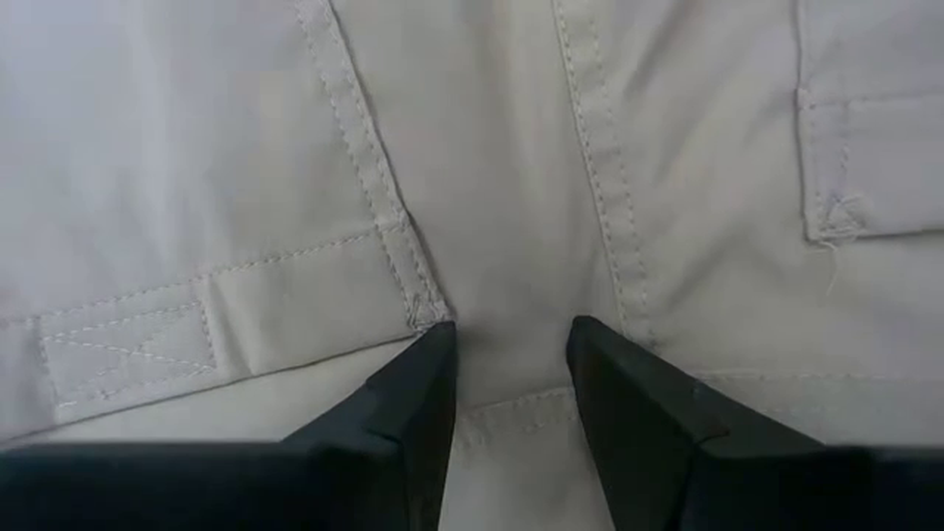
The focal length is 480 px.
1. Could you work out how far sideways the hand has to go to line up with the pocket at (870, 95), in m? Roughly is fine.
Right by 0.07 meters
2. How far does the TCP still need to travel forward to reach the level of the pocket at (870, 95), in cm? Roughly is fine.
1 centimeter
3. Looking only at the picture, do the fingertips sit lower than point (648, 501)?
No
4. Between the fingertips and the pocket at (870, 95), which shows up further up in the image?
The pocket at (870, 95)
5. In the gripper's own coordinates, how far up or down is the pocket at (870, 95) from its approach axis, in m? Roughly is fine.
Up by 0.05 meters
